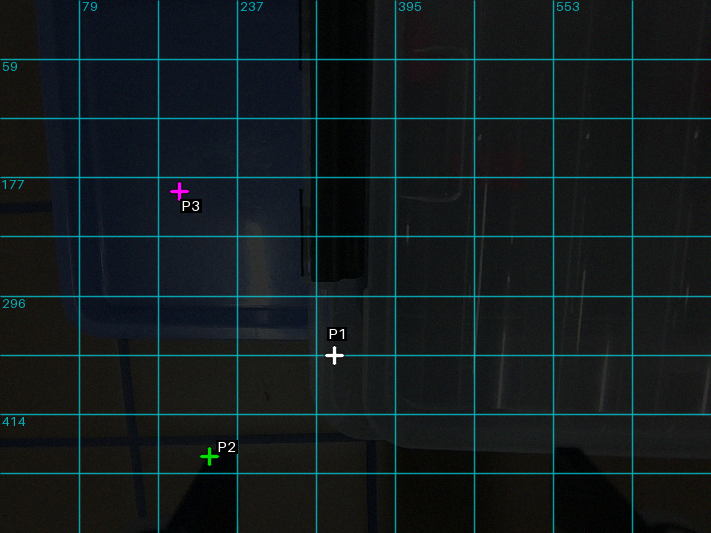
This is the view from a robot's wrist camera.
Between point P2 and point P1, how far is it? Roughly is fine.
19 cm
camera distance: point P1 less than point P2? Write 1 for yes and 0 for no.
0
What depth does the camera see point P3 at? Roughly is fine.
47 cm
